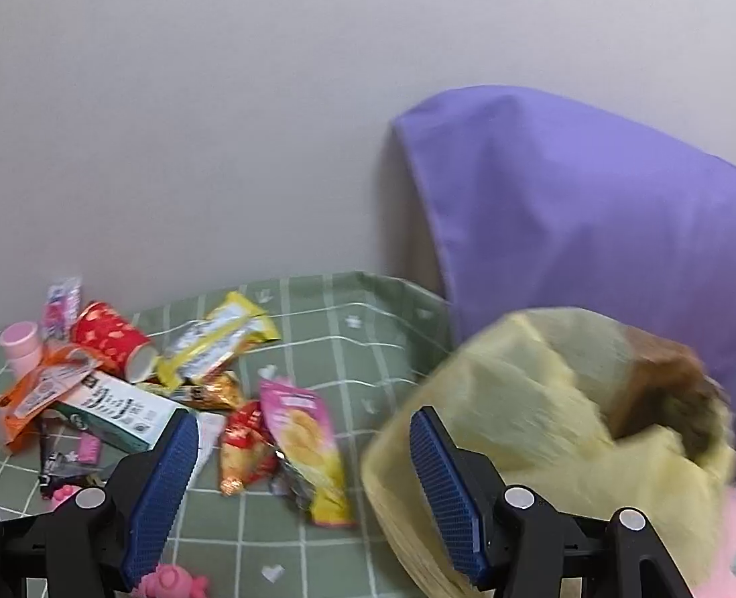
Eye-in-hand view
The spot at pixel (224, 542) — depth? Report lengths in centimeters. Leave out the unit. 25.4
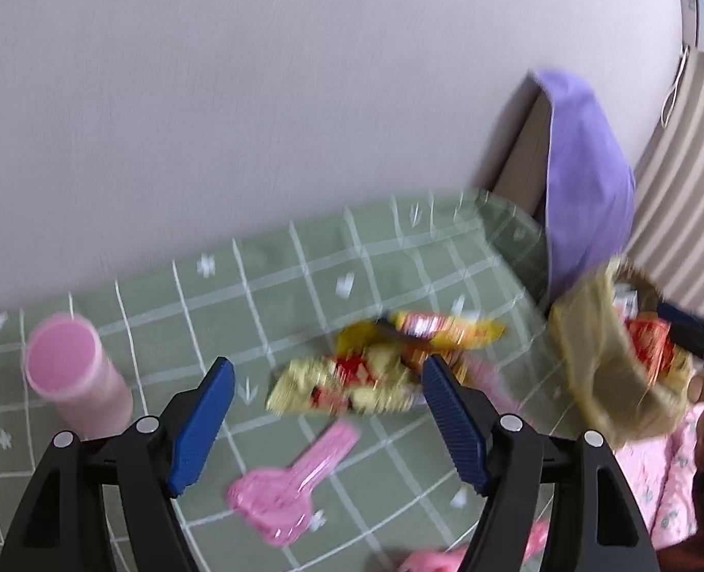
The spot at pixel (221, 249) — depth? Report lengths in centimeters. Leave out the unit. 22.4
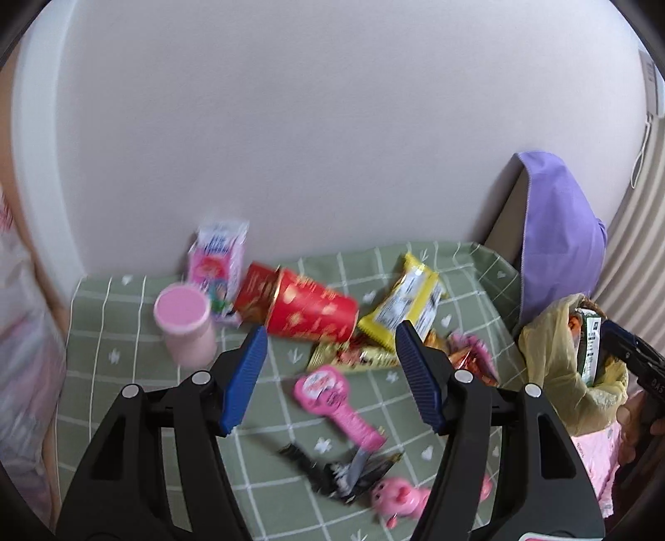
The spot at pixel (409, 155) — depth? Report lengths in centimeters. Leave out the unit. 26.2
